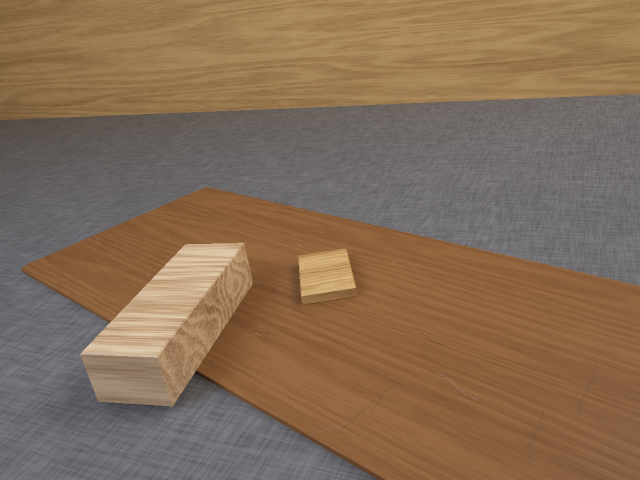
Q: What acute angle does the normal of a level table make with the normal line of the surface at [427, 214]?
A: 0°
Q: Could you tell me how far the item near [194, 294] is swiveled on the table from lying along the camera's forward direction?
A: 17°
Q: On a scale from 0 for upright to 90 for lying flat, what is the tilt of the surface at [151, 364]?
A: 0°
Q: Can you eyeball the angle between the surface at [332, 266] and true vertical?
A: 90°
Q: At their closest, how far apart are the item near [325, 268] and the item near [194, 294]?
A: 3.5 cm
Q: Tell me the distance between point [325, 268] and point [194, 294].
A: 10.3 cm
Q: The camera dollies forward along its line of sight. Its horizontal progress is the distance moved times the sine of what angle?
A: 65°
